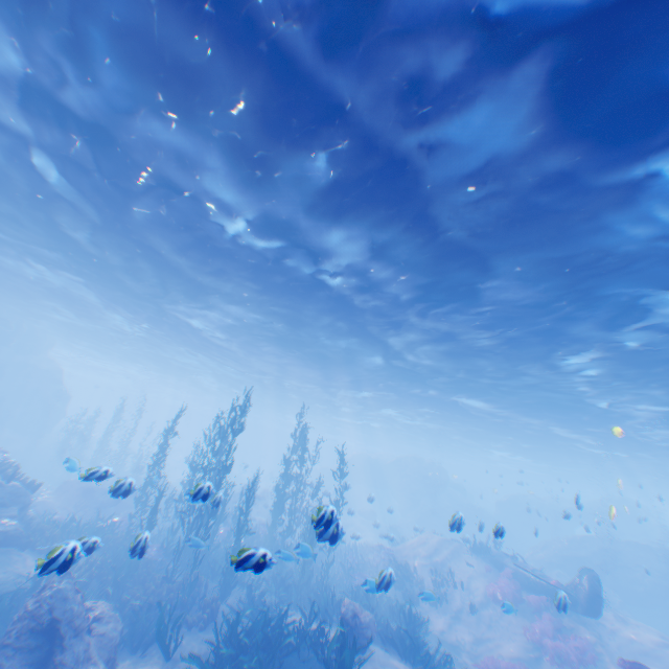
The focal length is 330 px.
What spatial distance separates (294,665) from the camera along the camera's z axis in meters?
8.86

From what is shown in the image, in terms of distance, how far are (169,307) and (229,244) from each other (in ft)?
32.5

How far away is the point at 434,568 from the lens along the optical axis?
19.2 metres

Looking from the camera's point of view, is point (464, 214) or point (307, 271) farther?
point (307, 271)

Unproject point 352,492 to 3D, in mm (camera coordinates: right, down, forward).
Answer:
(2393, 20713, 43750)

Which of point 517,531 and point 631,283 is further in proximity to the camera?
point 517,531

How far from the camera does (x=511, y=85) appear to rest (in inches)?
233

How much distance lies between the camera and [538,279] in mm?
10594

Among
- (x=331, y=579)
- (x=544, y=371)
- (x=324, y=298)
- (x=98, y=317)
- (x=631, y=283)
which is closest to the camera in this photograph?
(x=631, y=283)

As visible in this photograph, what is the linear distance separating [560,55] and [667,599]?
36.6 meters

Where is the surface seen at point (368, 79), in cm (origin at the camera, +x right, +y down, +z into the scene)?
(64, -482, 634)

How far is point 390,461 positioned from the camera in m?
44.8

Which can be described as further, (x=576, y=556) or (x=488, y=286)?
(x=576, y=556)

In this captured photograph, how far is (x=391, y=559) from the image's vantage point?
20734 millimetres

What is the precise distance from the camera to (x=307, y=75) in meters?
6.50

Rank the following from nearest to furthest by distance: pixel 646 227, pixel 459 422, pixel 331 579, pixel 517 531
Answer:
pixel 646 227 < pixel 331 579 < pixel 459 422 < pixel 517 531

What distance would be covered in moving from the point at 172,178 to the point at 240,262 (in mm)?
4158

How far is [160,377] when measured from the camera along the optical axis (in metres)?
47.5

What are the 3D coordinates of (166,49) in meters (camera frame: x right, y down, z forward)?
(-3.31, -5.62, 6.61)

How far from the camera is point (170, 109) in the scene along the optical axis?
780 centimetres

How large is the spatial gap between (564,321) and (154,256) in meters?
16.9

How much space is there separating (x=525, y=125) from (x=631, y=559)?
109 feet

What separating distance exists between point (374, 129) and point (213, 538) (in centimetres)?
1820
